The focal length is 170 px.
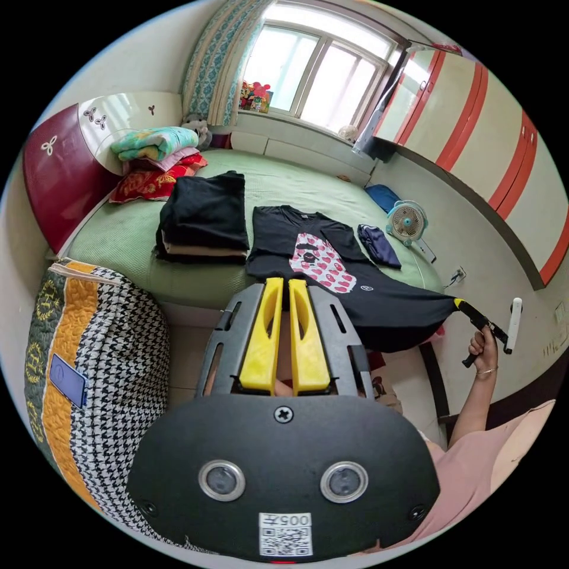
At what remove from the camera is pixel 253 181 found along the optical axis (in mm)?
1112

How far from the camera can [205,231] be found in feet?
1.645

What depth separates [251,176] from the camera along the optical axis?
1177 mm

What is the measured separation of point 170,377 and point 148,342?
355 millimetres

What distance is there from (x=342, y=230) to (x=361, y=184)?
194.8cm

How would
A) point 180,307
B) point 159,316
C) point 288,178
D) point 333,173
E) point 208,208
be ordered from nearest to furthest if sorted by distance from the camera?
point 208,208 → point 159,316 → point 180,307 → point 288,178 → point 333,173

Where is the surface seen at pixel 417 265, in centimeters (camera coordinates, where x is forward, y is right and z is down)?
(110.9, 105.6, -17.8)

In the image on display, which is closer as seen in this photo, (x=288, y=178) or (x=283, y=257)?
(x=283, y=257)

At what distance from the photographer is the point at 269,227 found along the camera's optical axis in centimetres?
79.5

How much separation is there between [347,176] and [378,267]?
78.76 inches

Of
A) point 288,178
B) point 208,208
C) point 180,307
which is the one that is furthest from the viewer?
point 288,178

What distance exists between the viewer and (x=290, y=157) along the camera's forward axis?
1.822 m

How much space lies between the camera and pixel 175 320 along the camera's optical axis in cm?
87.8

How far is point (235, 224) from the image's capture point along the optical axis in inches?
24.01

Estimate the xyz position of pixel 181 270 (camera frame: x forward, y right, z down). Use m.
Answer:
(0.540, -0.394, -0.063)

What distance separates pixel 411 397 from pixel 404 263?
1.244 m

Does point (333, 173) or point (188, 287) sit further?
point (333, 173)

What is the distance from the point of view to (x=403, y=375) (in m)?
1.218

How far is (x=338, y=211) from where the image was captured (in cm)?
117.1

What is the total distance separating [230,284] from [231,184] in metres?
0.461

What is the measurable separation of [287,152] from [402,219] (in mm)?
1652

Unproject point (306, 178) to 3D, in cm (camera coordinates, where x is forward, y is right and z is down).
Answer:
(152.8, 19.1, -114.2)
